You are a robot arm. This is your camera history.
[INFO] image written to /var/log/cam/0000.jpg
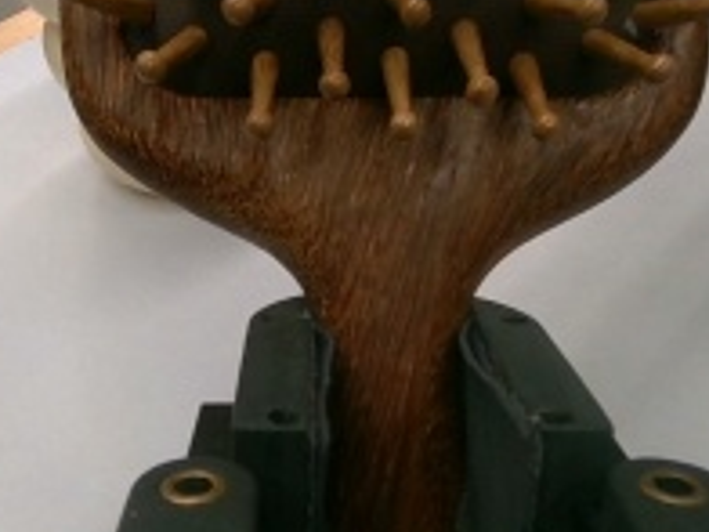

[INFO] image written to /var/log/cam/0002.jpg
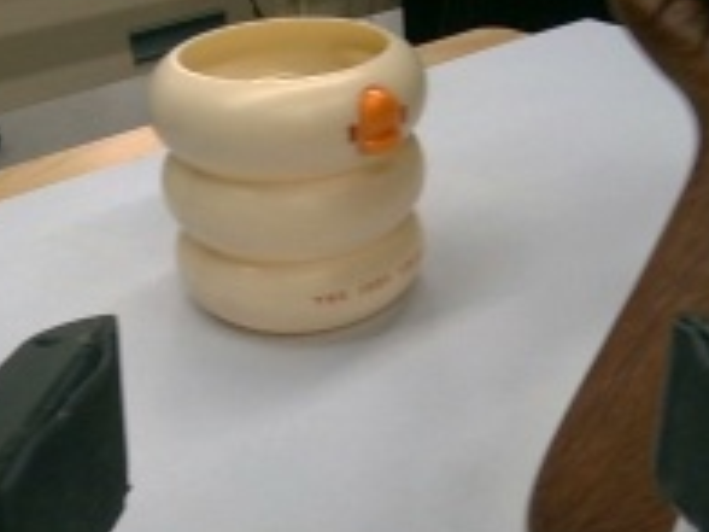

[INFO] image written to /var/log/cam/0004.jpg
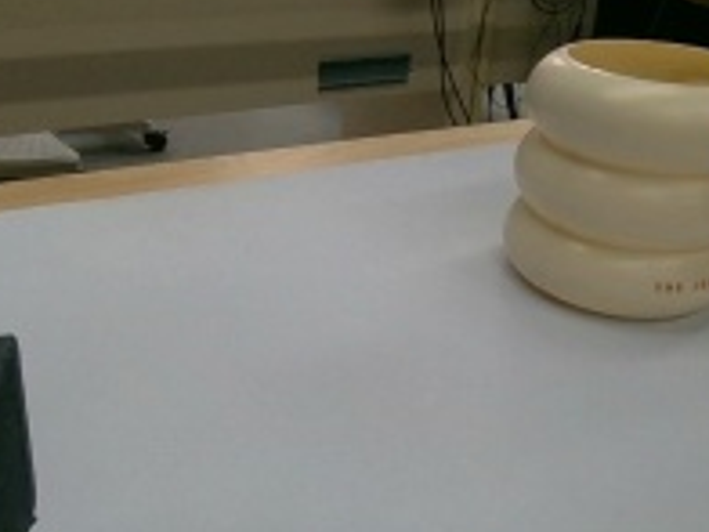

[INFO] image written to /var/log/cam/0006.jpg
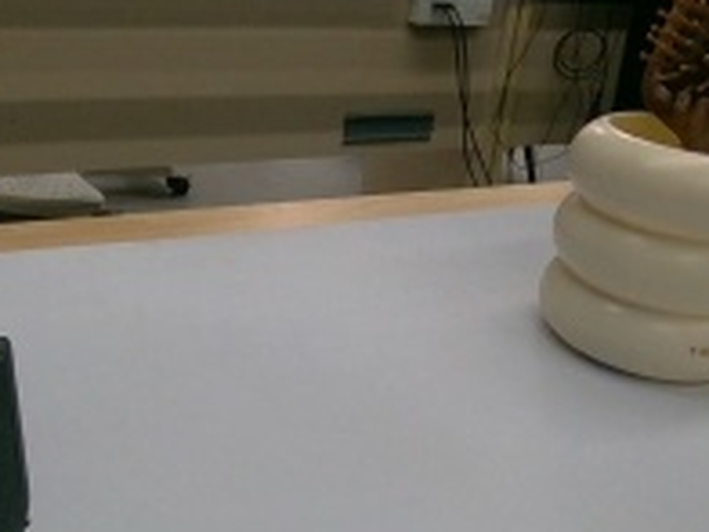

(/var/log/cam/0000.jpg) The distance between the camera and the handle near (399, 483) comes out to 8.6cm.
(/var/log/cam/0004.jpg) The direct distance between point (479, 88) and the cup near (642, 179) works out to 153.3cm.
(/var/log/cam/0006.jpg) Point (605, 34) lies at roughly 181.5cm from the camera.
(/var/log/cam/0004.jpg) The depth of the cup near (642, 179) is 31.5cm.
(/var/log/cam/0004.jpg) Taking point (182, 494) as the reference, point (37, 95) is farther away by 114.4cm.
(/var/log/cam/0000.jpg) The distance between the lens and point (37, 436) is 21.9cm.
